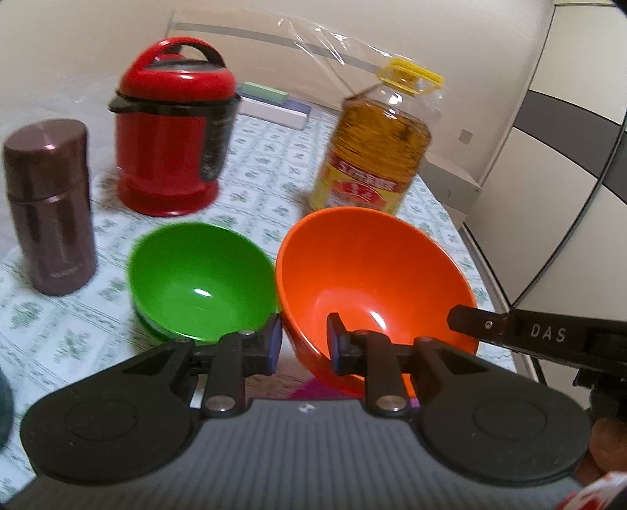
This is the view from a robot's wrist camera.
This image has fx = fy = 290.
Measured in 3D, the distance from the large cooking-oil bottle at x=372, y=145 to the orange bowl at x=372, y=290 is eleven inches.
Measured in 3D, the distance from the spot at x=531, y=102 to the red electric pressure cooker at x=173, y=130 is eighty-one inches.
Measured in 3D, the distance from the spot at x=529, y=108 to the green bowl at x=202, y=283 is eighty-two inches.
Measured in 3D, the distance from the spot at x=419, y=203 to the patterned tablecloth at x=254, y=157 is nineteen inches.
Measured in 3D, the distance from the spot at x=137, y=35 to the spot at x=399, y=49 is sixty-one inches.
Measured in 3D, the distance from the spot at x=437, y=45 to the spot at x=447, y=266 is seventy-two inches.
